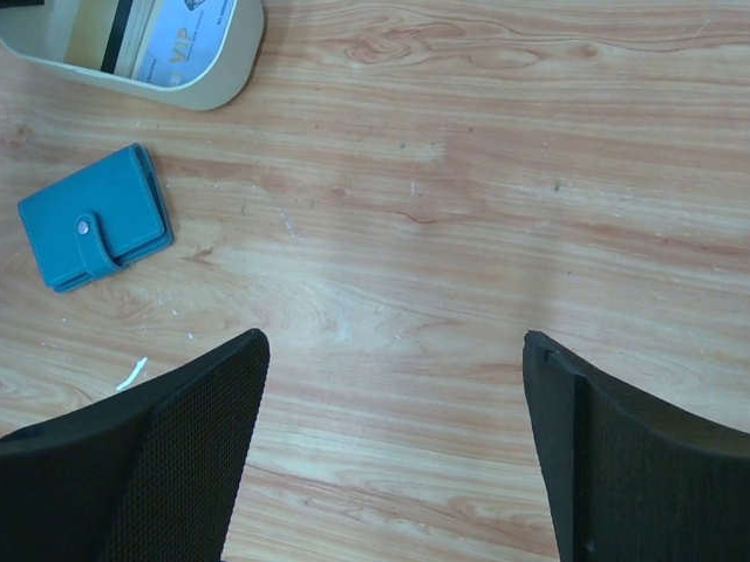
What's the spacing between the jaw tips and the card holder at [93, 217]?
roughly 30.7cm
